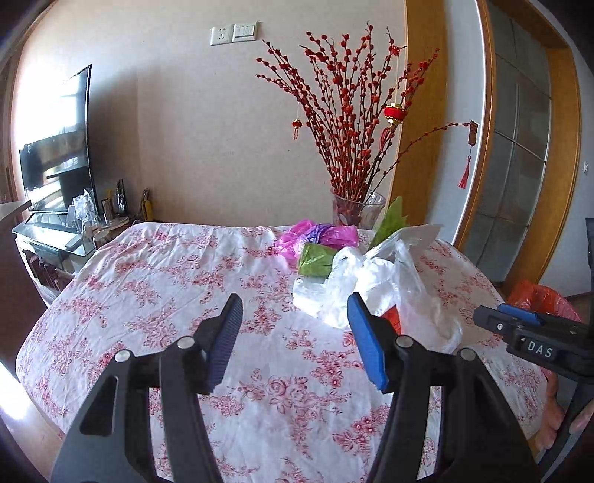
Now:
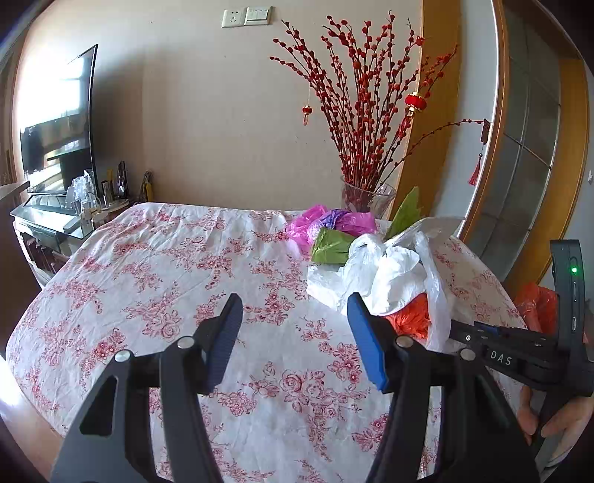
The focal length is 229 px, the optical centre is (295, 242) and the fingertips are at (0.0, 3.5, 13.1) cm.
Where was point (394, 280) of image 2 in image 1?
[371, 290]
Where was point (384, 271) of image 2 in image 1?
[362, 282]
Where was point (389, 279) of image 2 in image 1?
[366, 289]
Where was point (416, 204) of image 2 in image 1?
[400, 213]
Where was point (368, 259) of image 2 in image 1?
[349, 271]
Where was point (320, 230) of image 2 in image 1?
[304, 245]
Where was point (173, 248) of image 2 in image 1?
[170, 266]
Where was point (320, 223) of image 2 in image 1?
[305, 238]
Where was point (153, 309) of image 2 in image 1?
[153, 323]
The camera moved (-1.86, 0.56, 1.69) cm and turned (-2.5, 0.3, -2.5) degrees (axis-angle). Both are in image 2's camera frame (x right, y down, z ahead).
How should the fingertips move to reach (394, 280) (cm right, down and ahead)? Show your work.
Match in image 1: (371, 290)
Lens distortion: too large to triangulate
Estimated depth ≈ 17.6 cm
Right of the camera ≈ 8.3 cm
Down from the camera ≈ 3.1 cm
From the fingertips = (right, down, depth) - fingertips = (8.3, 3.1, 17.6) - (0.0, 3.5, 13.1) = (8.3, -0.4, 4.5) cm
If I closed now, would that point be between the fingertips? no
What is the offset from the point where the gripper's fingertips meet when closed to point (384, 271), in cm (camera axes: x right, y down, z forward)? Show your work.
Match in image 1: (362, 282)
Lens distortion: too large to triangulate
Estimated depth ≈ 18.3 cm
Right of the camera ≈ 7.6 cm
Down from the camera ≈ 2.4 cm
From the fingertips = (right, down, depth) - fingertips = (7.6, 2.4, 18.3) - (0.0, 3.5, 13.1) = (7.6, -1.1, 5.2) cm
If I closed now, would that point be between the fingertips? no
